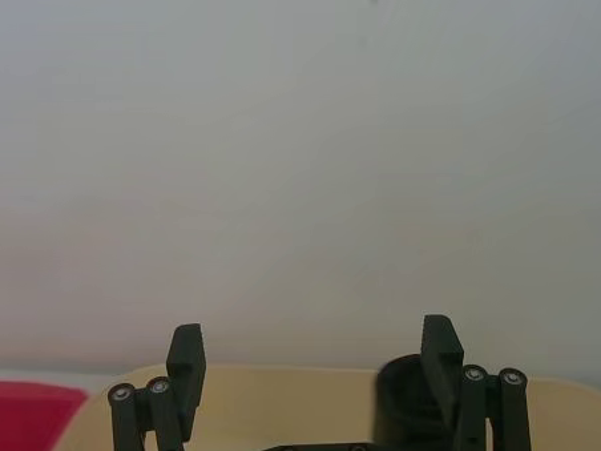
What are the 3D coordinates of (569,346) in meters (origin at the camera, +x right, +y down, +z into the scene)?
(0.228, 0.103, 0.442)

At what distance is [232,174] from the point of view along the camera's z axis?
14.91 inches

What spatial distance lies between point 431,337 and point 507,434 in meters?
0.037

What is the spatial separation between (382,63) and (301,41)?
53 mm

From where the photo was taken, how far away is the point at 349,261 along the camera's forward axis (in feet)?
1.330

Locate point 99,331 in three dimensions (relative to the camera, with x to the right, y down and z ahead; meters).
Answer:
(-0.180, 0.095, 0.463)

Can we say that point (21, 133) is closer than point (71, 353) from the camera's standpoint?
Yes

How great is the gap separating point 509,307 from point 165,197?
0.286m

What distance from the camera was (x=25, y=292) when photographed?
1.466ft

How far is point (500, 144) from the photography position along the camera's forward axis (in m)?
0.355

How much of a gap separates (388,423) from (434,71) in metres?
0.233

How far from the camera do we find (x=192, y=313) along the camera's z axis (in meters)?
0.445

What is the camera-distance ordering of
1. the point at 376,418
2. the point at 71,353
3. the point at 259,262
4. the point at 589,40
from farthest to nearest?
the point at 71,353
the point at 259,262
the point at 376,418
the point at 589,40

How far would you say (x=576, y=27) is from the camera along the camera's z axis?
12.57 inches

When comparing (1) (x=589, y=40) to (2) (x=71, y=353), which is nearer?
(1) (x=589, y=40)

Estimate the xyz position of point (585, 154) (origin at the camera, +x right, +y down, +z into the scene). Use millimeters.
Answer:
(197, -49, 360)

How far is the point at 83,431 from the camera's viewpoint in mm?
332

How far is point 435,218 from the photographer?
38.1 centimetres

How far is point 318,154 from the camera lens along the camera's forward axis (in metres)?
0.365

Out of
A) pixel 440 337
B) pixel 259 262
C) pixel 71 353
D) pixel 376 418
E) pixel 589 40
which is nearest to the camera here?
pixel 440 337

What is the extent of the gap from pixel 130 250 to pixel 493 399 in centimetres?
33.3

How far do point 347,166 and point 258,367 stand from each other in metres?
0.153

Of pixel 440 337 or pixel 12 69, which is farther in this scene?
pixel 12 69
